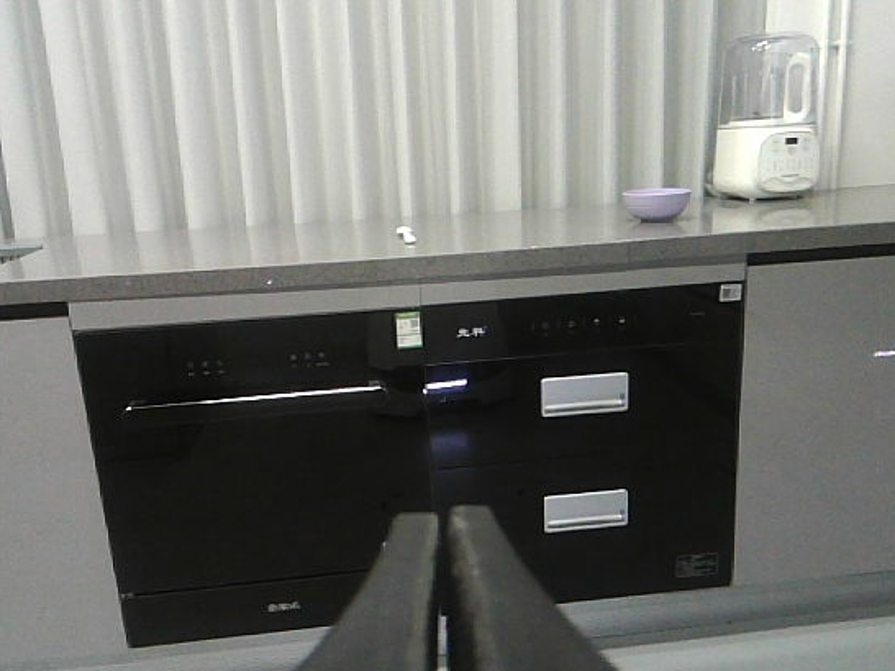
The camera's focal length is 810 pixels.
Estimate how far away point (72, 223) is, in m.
1.987
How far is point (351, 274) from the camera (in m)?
1.405
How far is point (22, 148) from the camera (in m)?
1.908
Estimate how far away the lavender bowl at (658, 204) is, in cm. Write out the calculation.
Actual span ≈ 12.9 cm
Opposite edges: (623, 204), (687, 204)
Span in the image = 687 - 623 = 64 px
Depth = focal length * actual span / span in the image = 810 * 12.9 / 64 = 163.3 cm
